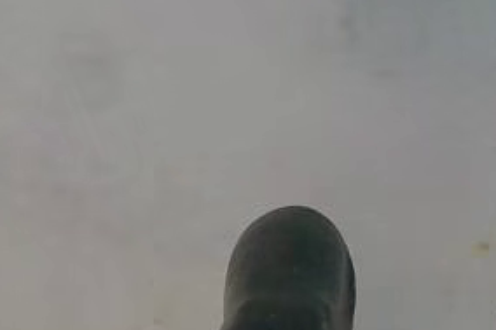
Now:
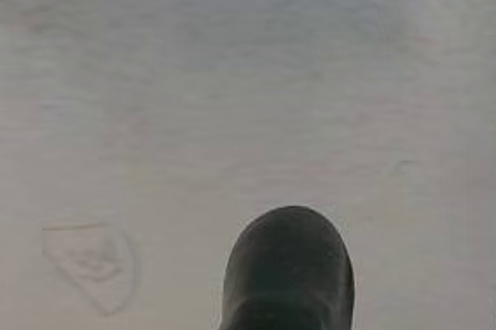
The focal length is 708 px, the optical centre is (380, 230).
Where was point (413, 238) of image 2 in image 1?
[209, 68]
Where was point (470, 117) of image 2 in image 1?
out of view
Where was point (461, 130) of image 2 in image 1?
out of view
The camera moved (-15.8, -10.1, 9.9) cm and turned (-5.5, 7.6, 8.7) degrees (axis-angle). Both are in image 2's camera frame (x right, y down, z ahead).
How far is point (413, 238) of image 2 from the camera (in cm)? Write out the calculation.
In image 1: (209, 68)
Lens distortion: small
Without the rotation = (209, 68) rotated by (5.5, -7.6, -8.7) degrees = (70, 23)
Parallax in x = 70 − 413 = -343 px
Pixels from centre = 70 − 380 = -310 px
Depth = (focal length × move right − pixels from centre × move ahead) ÷ parallax = (708 × (-15.8) − (-310) × 9.9) ÷ (-343) = (-11186.4 − (-3069)) ÷ (-343) = -8117.4 ÷ (-343) = 23.7 cm
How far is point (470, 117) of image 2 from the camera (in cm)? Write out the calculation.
In image 1: out of view, so can't triangulate
Depth ≈ 20.9 cm
